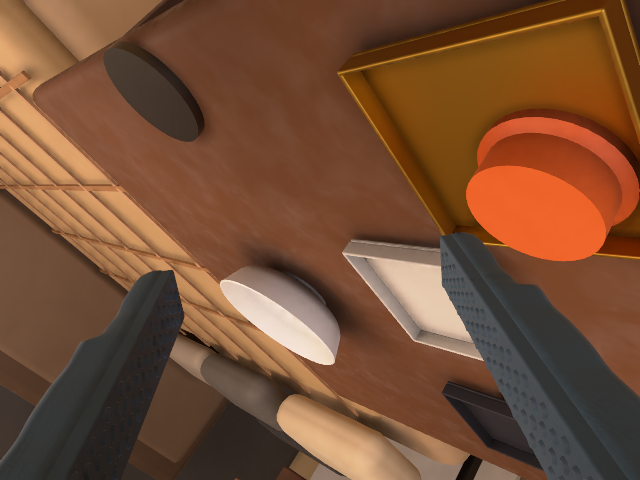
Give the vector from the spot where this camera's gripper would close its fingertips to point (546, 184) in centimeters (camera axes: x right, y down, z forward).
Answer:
(10.4, -3.6, 7.5)

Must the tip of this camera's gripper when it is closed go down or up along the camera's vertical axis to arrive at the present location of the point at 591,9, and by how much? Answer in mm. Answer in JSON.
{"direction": "up", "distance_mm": 92}

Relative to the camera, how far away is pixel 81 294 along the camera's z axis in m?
2.71

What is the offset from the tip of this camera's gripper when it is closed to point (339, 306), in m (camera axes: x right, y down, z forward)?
(0.027, 0.071, 0.507)

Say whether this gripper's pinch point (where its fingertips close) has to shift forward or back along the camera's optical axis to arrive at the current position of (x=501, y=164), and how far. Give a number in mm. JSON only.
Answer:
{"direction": "forward", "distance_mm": 83}

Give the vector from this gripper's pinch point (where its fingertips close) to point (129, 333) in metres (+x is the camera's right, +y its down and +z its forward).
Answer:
(-0.043, 0.011, -0.037)

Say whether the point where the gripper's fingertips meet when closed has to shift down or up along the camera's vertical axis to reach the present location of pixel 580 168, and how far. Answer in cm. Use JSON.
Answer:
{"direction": "up", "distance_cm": 4.3}

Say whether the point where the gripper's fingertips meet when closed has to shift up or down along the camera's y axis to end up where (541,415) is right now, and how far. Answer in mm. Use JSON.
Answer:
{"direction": "down", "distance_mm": 19}

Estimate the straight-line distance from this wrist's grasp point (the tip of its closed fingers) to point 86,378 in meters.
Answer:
0.07

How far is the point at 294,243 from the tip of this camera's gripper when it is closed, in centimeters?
42.6

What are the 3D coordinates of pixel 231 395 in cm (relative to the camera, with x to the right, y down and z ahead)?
(-39.3, 69.1, 242.5)

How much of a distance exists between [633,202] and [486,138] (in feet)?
0.24

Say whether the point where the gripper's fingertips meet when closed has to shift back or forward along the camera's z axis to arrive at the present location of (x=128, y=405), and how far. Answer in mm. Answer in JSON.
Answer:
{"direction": "back", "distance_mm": 51}

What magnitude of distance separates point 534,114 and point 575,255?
0.07 metres

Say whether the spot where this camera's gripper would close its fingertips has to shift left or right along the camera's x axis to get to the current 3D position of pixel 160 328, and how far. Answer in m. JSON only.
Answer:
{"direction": "left", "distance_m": 0.039}

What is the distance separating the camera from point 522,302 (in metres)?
0.12

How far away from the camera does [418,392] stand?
776 mm

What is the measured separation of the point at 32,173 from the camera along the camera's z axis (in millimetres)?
1802

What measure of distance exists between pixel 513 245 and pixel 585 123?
7.6 centimetres

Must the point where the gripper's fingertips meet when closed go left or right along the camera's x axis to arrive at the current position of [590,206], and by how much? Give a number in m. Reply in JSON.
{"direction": "right", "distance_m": 0.121}
